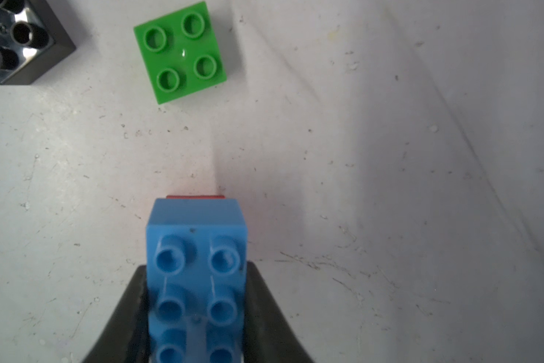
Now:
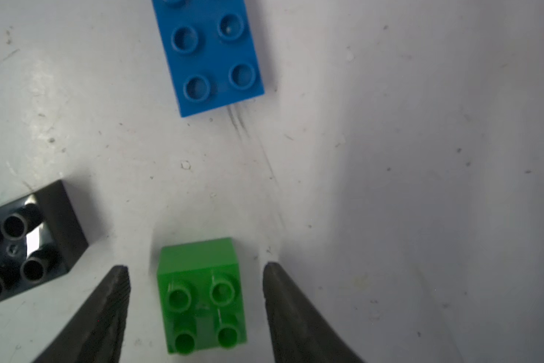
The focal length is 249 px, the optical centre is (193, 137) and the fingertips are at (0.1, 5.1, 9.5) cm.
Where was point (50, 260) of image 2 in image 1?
[38, 32]
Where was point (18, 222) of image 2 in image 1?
out of view
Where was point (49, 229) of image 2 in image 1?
[34, 13]
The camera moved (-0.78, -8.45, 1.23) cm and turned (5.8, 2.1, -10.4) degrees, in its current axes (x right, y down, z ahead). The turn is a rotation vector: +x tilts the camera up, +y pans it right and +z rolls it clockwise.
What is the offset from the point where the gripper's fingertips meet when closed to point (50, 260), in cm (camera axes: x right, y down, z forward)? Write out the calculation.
In image 1: (38, 32)
Lens distortion: small
Corrected for the turn = (38, 32) rotated by (-5.8, -2.1, 10.4) degrees = (51, 32)
Disparity in y = 32 - 260 = -228 px
Pixels from centre = 32 - 137 = -105 px
Depth = (focal length * move down - pixels from centre * move ahead) / disparity = (249 * (-8.45) - (-105) * 1.23) / (-228) = (-2104.05 - (-129.15)) / (-228) = -1974.9 / (-228) = 8.7 cm
Right of the camera: about -5.0 cm
Down from the camera: about 4.0 cm
From the fingertips = (right, down, depth) - fingertips = (-5.0, 4.0, 8.7) - (0.1, 5.1, 9.5) = (-5.1, -1.1, -0.8) cm
Between the fingers? no
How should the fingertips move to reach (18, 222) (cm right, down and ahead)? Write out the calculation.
In image 1: out of view, so can't triangulate
Depth: about 9.2 cm
Right of the camera: about -6.5 cm
Down from the camera: about 2.9 cm
From the fingertips = (right, down, depth) - fingertips = (-6.5, 2.9, 9.2) - (0.1, 5.1, 9.5) = (-6.6, -2.2, -0.3) cm
Between the fingers? no
